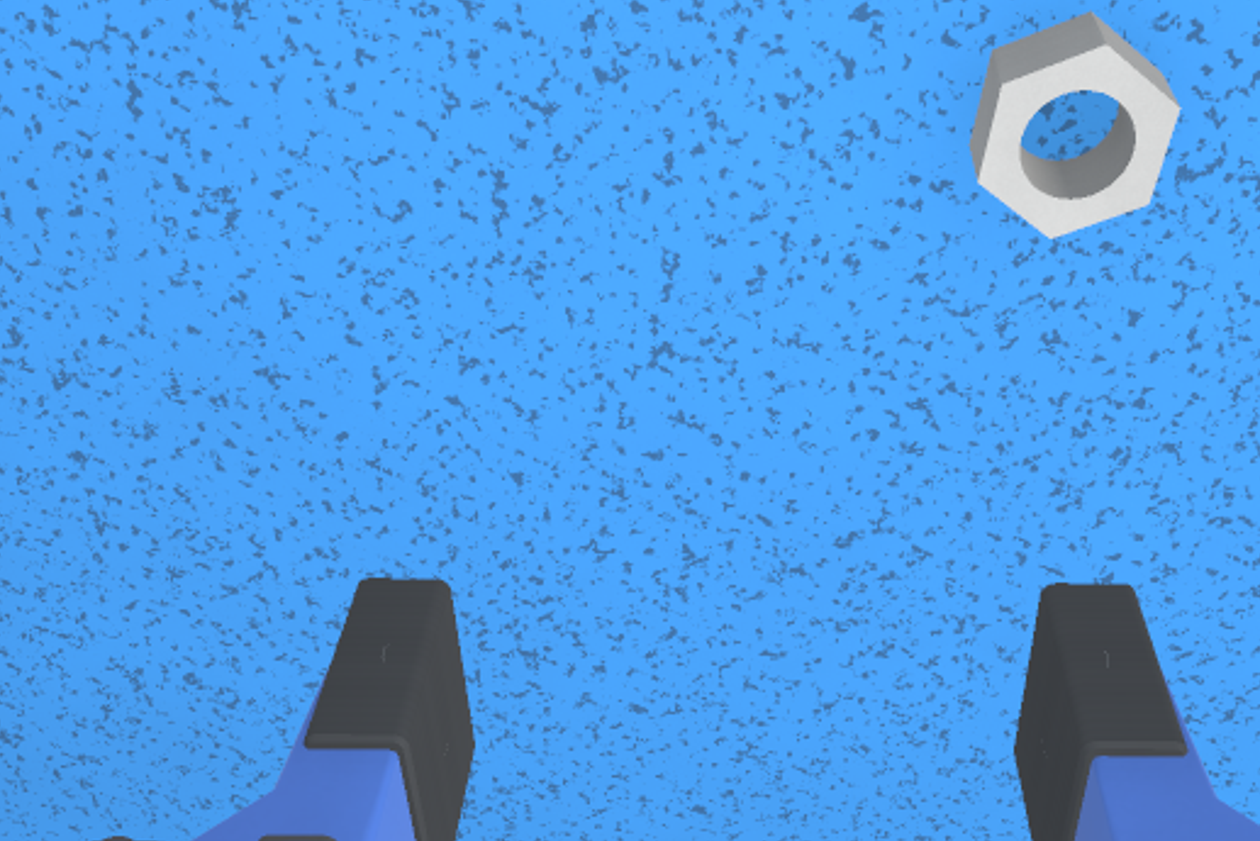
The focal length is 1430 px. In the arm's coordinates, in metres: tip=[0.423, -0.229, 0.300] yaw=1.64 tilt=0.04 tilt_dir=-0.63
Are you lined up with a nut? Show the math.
Nut: pixel (1088, 174)
Going straight down, the gripper lands at: (770, 26)
Error right in the picture: about 0.072 m
Error up in the picture: about -0.029 m
Picture right, in the arm's axes = (cos(yaw), sin(yaw)) = (cos(1.64), sin(1.64)) = (-0.069, 0.998)
Picture up, in the arm's axes = (-sin(yaw), cos(yaw)) = (-0.998, -0.069)
Move = error right * picture right + error up * picture up = 0.072 * (-0.069, 0.998) + (-0.029) * (-0.998, -0.069) = (0.024, 0.074) m
Target = tip + move = (0.423, -0.229) + (0.024, 0.074) = (0.447, -0.155) m
Length of the move = sqrt(0.024^2 + 0.074^2) = 0.078 m
Lined up (within 0.02 m)? 0.078 >= 0.02, so no
